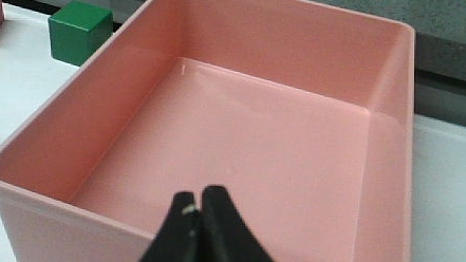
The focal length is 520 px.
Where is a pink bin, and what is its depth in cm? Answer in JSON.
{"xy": [210, 132], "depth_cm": 48.8}
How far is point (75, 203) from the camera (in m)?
0.405
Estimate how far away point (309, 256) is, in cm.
39.0
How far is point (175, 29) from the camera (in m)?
0.549
